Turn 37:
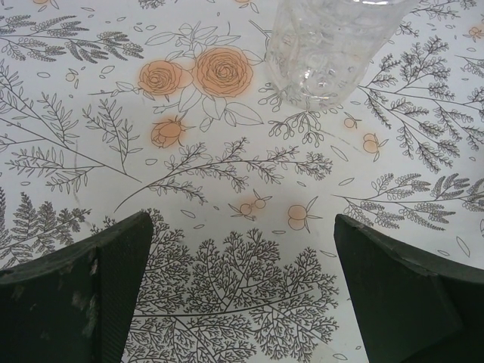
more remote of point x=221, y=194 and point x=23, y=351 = point x=221, y=194
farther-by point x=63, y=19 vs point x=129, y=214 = 3 cm
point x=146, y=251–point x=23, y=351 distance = 8 cm
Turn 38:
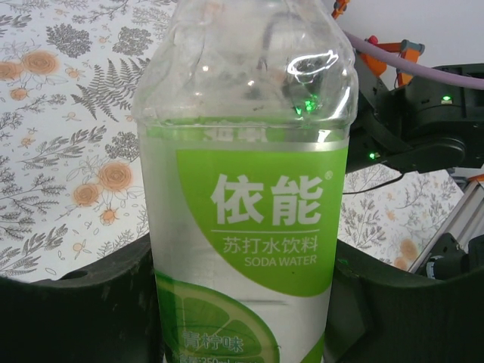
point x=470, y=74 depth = 24 cm
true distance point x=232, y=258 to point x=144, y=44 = 50 cm
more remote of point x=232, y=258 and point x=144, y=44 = point x=144, y=44
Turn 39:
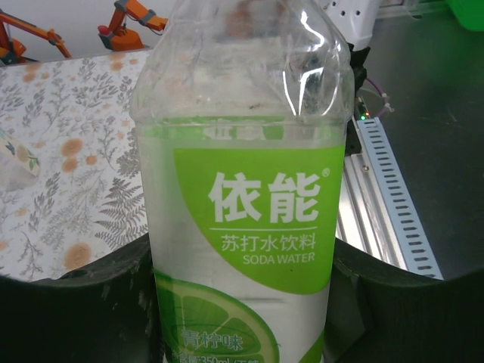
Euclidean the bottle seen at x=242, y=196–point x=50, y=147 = 60 cm
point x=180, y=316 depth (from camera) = 8 cm
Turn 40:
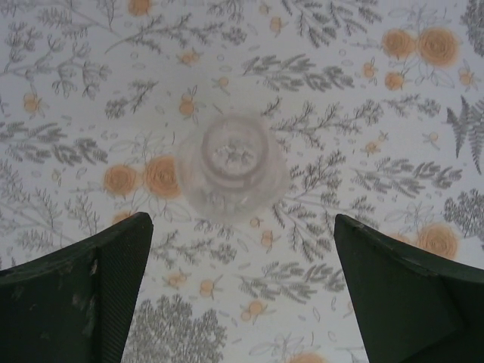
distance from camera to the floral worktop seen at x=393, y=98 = 28 cm
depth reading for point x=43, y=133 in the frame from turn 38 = 37 cm
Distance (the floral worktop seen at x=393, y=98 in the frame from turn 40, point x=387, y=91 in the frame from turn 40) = 1 cm
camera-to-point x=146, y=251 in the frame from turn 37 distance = 14 cm
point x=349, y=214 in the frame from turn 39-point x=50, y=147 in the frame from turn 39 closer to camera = point x=349, y=214 in the frame from turn 39
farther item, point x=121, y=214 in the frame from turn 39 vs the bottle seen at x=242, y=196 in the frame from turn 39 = point x=121, y=214 in the frame from turn 39
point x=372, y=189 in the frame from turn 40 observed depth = 28 cm
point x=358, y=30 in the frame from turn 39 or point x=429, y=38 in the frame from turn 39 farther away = point x=429, y=38 in the frame from turn 39
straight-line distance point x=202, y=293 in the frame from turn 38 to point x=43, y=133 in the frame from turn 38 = 39 cm
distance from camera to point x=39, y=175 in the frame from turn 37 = 17 cm
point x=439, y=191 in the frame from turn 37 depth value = 18 cm
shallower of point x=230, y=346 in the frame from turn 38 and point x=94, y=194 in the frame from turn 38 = point x=230, y=346 in the frame from turn 38
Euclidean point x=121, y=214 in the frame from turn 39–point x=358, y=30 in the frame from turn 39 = 42 cm
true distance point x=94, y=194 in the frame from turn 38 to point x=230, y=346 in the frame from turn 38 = 34 cm
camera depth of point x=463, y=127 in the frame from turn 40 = 29 cm
